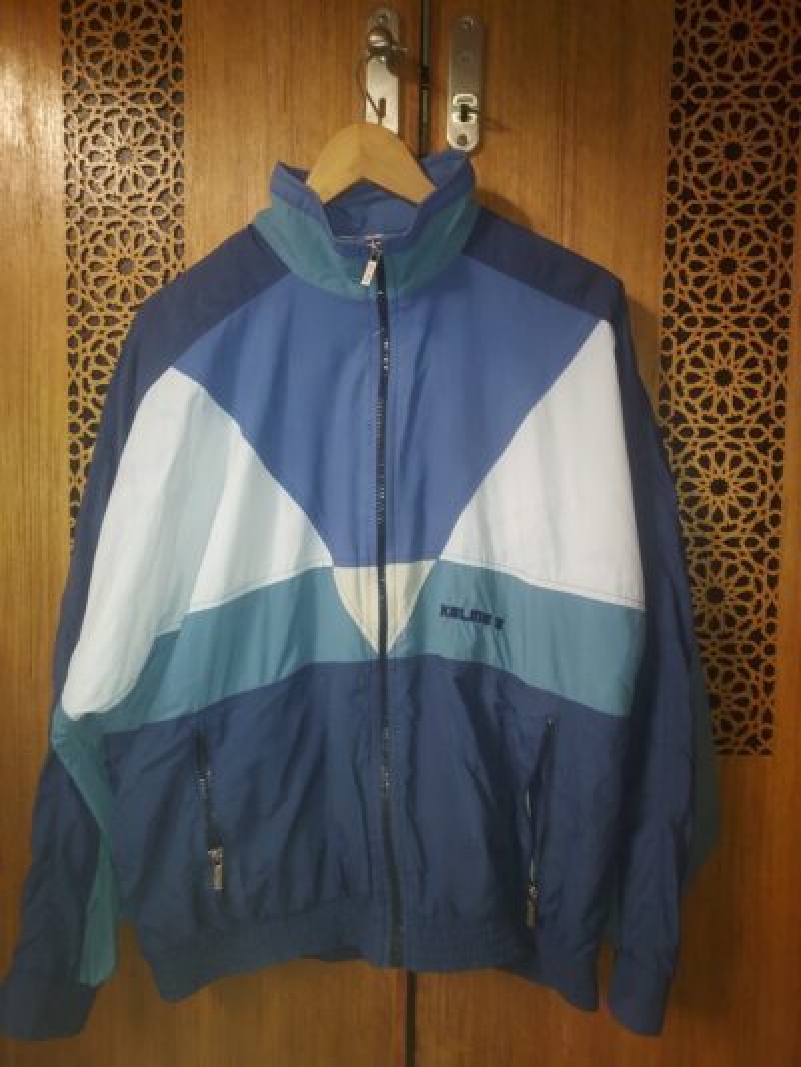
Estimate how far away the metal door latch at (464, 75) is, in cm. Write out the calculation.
Edges: (467, 14), (462, 152)
Actual size ≈ 14.0 cm
Apparent size = √((467 − 462)² + (152 − 14)²) = 138 px
Focal length ≈ 740 px
Depth = focal length × actual size / apparent size = 740 × 14.0 / 138 = 75.1 cm
